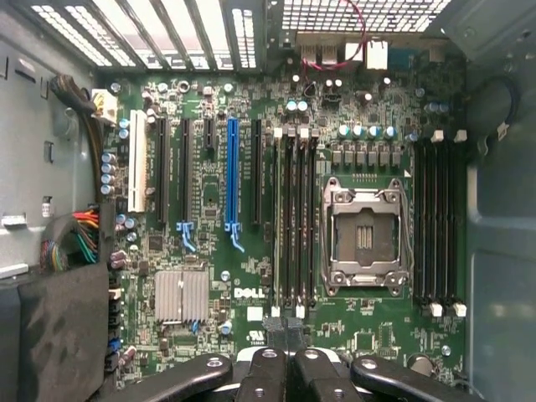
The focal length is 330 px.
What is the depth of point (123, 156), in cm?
29.0
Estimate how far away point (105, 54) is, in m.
0.259
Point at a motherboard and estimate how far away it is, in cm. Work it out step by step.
Position in the image: (296, 194)
Endpoints: (117, 218), (464, 217)
Span in pixels = √((464 − 117)² + (218 − 217)²) = 347 px
Real span ≈ 30.5 cm
Depth = focal length × real span / span in pixels = 330 × 30.5 / 347 = 29.0 cm
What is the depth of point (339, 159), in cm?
28.7
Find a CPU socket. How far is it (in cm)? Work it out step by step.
Position in the image: (363, 222)
Endpoints: (364, 189), (364, 286)
Span in pixels = 286 − 189 = 97 px
Real span ≈ 8.4 cm
Depth = focal length × real span / span in pixels = 330 × 8.4 / 97 = 28.6 cm
